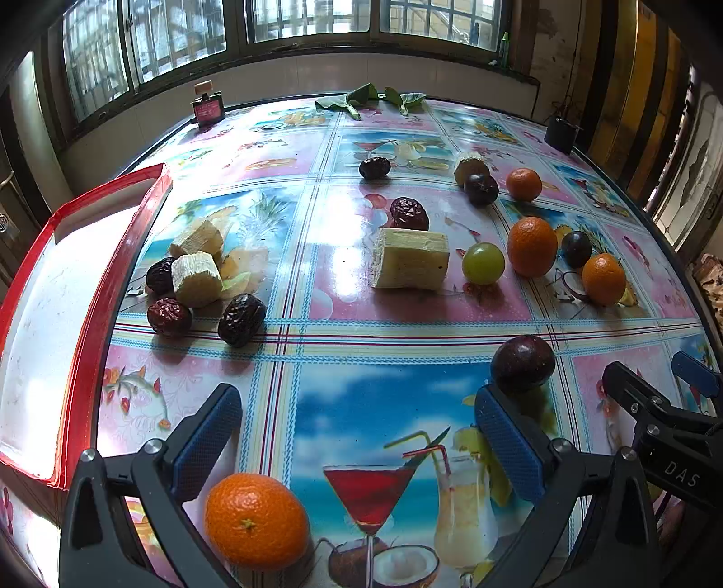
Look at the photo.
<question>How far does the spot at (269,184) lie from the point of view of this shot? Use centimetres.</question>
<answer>Around 21.6 centimetres.</answer>
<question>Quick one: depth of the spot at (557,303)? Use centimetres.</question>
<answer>Around 14.3 centimetres.</answer>
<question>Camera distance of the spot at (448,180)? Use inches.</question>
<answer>Around 8.7 inches.</answer>
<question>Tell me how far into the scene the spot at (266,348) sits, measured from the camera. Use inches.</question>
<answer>Around 5.0 inches.</answer>
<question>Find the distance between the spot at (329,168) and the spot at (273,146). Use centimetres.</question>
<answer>Around 10.7 centimetres.</answer>
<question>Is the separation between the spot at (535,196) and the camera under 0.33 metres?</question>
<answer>Yes.</answer>
